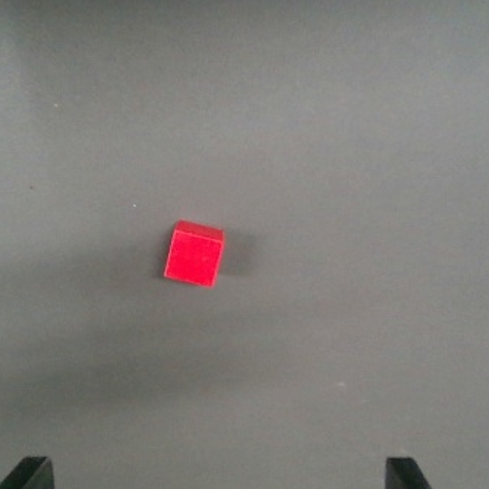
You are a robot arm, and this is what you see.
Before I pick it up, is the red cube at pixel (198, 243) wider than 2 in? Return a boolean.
False

